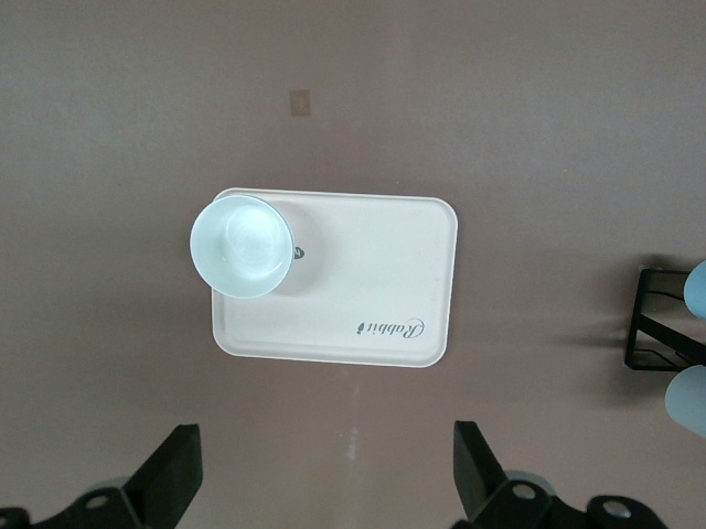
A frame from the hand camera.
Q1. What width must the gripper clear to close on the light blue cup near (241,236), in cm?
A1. Side to side, the width of the light blue cup near (241,236) is about 11.9 cm.

